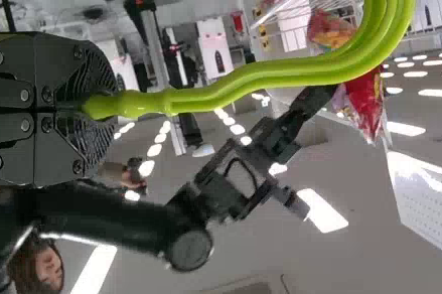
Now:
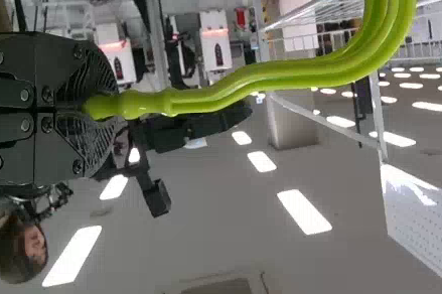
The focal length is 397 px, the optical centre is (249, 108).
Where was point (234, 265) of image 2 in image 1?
[253, 270]
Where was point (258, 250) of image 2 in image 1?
[276, 252]
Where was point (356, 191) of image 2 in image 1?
[370, 185]
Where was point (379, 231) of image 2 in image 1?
[396, 222]
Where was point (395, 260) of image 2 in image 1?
[415, 250]
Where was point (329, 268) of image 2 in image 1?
[349, 264]
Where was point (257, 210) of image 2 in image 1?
[271, 213]
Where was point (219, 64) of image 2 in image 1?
[221, 71]
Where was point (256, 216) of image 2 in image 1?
[271, 219]
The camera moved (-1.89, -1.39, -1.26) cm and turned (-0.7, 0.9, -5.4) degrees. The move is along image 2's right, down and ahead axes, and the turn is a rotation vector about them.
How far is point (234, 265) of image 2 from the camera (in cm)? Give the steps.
In image 1: (253, 270)
Lens distortion: small
With the camera's turn undone = (253, 270) rotated by (0.7, -0.9, 5.4) degrees = (232, 264)
Parallax in x = 232 − 234 = -2 px, too small to triangulate
Estimated depth ≈ 337.9 cm
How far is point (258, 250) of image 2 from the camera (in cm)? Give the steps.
In image 1: (276, 252)
Lens distortion: small
With the camera's turn undone = (276, 252) rotated by (0.7, -0.9, 5.4) degrees = (256, 248)
Parallax in x = 256 − 258 = -2 px, too small to triangulate
Estimated depth ≈ 357.8 cm
